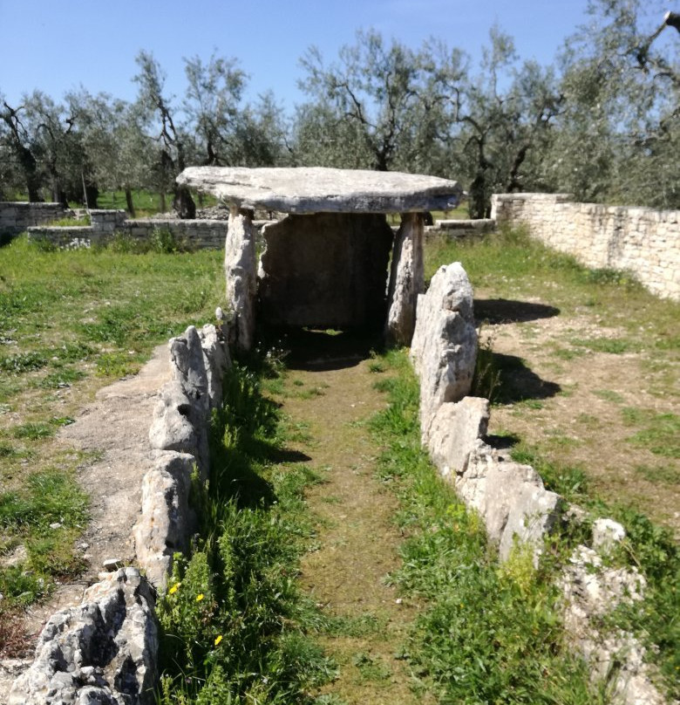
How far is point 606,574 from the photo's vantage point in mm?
3812

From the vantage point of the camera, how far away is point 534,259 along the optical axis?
51.5 feet

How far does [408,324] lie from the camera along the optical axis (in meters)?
10.1

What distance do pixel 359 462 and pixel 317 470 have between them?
474mm

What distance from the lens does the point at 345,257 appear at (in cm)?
1170

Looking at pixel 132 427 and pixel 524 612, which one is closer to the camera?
pixel 524 612

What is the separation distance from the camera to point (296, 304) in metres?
11.5

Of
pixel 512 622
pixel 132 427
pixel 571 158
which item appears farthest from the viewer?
pixel 571 158

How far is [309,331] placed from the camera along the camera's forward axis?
11.7m

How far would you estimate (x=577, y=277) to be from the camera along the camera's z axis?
1412 cm

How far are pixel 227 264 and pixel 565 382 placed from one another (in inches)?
210

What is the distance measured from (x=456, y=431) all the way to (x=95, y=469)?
10.8ft

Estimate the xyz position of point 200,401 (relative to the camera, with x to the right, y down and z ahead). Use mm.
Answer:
(-1313, 465, 6234)

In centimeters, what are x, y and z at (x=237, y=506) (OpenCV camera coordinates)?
(-89, 134, 573)

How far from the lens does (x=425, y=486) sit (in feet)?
19.9

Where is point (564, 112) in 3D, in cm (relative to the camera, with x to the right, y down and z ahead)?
(671, -718, 1973)

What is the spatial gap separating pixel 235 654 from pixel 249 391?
4.24m

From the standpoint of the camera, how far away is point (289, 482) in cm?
627

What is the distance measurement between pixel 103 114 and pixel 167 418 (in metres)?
27.9

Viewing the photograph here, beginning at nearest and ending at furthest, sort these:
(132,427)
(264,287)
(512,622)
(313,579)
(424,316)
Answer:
(512,622) → (313,579) → (132,427) → (424,316) → (264,287)

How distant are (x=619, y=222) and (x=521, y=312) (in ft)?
11.4

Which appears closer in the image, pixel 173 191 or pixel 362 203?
pixel 362 203

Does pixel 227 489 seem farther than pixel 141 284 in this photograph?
No
